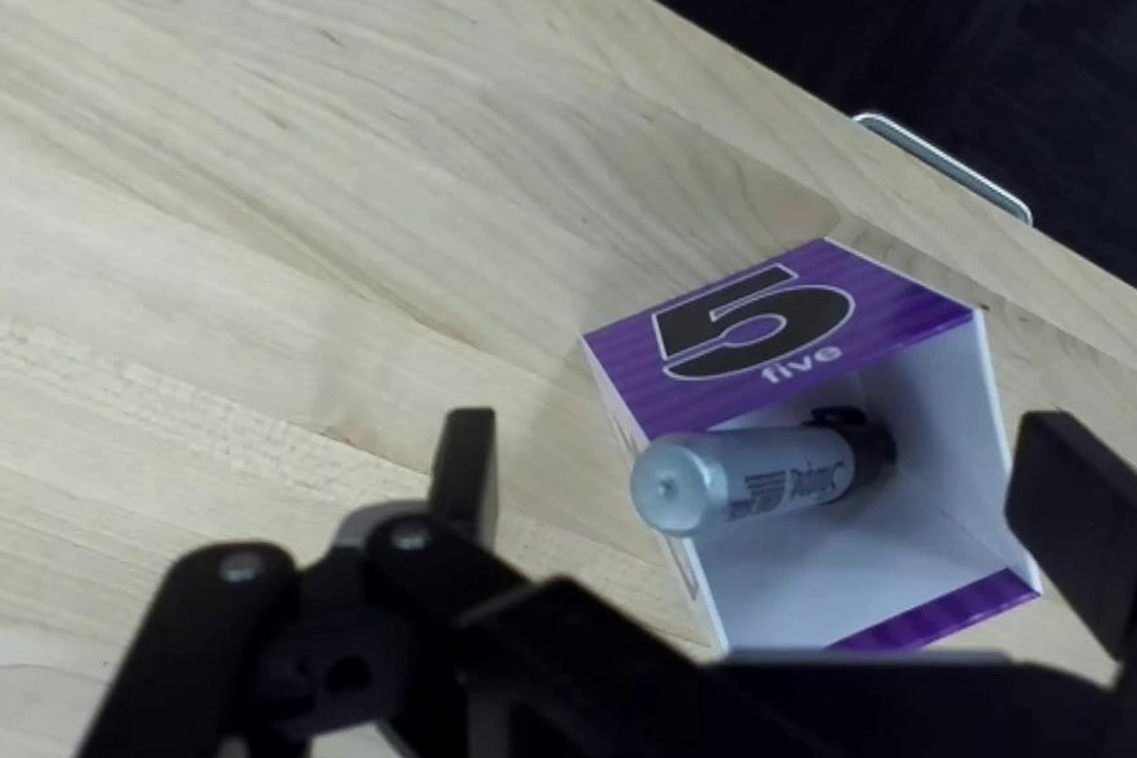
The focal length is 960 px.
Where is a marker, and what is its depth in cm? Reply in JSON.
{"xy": [720, 476], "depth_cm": 18.4}
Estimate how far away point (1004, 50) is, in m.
1.191
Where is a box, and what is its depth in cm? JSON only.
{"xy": [812, 333], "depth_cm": 22.8}
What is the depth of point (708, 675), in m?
0.086
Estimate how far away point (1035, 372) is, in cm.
31.4
